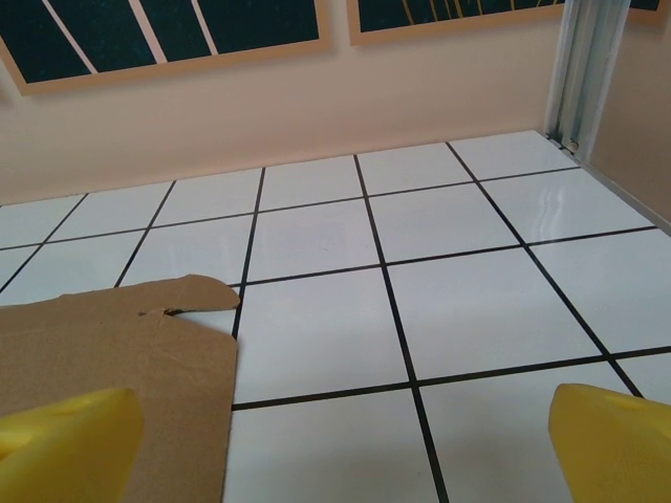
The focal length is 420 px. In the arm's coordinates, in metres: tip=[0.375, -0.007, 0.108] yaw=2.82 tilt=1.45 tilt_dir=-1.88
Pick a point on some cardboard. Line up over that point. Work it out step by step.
Cardboard: at (68, 346)
Where the gripper would land: below the image
Offset right in the image ≈ -0.188 m
Offset up in the image ≈ 0.129 m
Image right, in the arm's axes = (cos(yaw), sin(yaw)) = (cos(2.82), sin(2.82)) = (-0.949, 0.316)
Image up, in the arm's axes = (-sin(yaw), cos(yaw)) = (-0.316, -0.949)
Move = offset right * image right + offset up * image up = -0.188 * (-0.949, 0.316) + 0.129 * (-0.316, -0.949) = (0.138, -0.182) m
Goal = tip + move = (0.375, -0.007) + (0.138, -0.182) = (0.513, -0.189) m
Distance to move = sqrt(0.138^2 + (-0.182)^2) = 0.228 m
Lined up before the move (within 0.02 m)? 0.228 >= 0.02, so no
